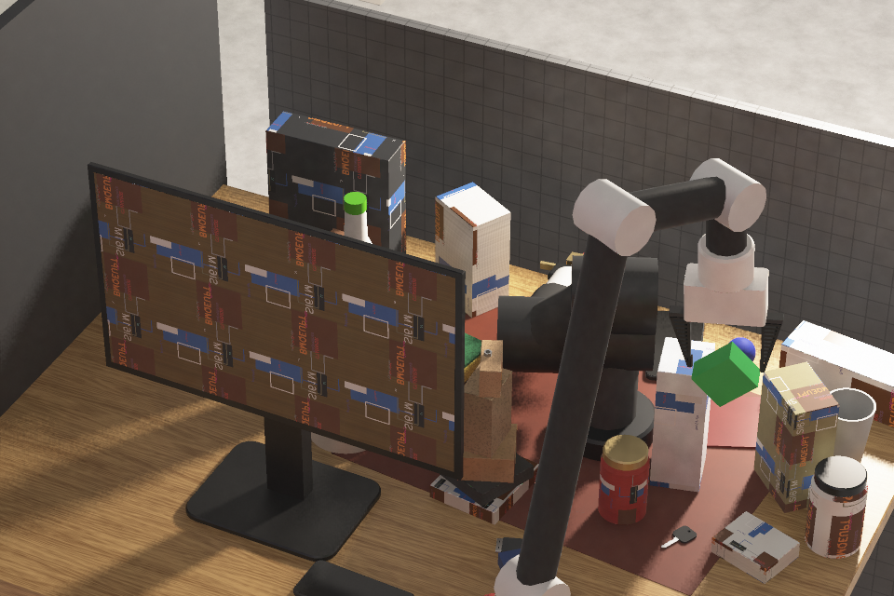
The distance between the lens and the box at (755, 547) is 10.9 feet.
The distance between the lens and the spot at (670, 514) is 11.2 feet.
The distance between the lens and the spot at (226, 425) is 11.7 feet.
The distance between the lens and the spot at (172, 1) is 12.2 feet.
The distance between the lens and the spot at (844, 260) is 12.5 feet.
